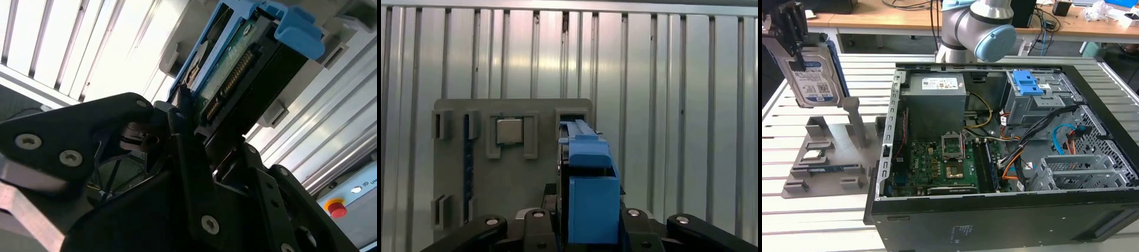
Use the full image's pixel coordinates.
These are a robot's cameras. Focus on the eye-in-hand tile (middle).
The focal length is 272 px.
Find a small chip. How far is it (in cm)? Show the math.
Pixel: (509, 129)
Edges: (496, 131), (522, 131)
Apparent span = 522 − 496 = 26 px
Physical span ≈ 3.2 cm
Distance = focal length × physical span / apparent span = 272 × 3.2 / 26 = 33.5 cm
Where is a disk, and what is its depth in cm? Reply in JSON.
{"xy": [589, 186], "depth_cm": 11.1}
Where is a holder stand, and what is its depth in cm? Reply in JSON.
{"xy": [456, 184], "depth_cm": 34.9}
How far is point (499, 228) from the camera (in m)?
0.104
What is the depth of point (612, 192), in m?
0.111
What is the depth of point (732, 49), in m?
0.366
